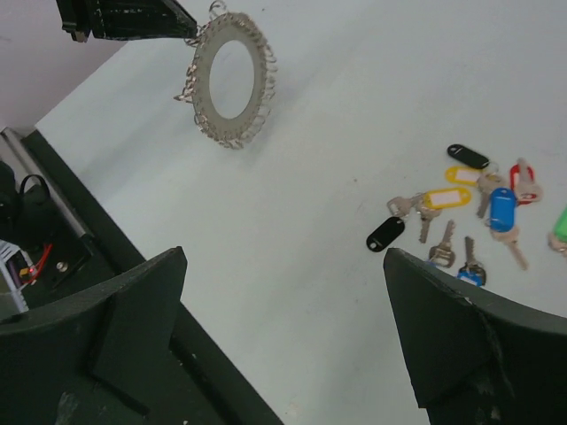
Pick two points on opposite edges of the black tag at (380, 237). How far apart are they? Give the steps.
Actual span: about 4.7 cm
Edge pixels: (369, 248), (401, 220)
Span in the image = sqrt((401 - 369)^2 + (248 - 220)^2) = 43 px
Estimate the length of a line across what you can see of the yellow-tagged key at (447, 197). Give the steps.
Actual span: about 5.0 cm
Edge pixels: (423, 201), (471, 195)
Span in the image = sqrt((471 - 423)^2 + (201 - 195)^2) = 48 px
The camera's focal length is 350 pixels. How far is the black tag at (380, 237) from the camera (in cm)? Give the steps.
Distance = focal length * actual span / span in the image = 350 * 4.7 / 43 = 38.3 cm
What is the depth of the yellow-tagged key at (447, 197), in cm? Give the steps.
Distance = focal length * actual span / span in the image = 350 * 5.0 / 48 = 36.5 cm
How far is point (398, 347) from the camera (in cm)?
33.0
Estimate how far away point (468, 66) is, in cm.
44.3
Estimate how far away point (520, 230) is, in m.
0.344
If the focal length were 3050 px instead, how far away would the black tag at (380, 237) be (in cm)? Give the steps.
Distance = focal length * actual span / span in the image = 3050 * 4.7 / 43 = 333.4 cm
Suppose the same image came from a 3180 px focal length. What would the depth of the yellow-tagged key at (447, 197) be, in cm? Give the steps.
Distance = focal length * actual span / span in the image = 3180 * 5.0 / 48 = 331.2 cm
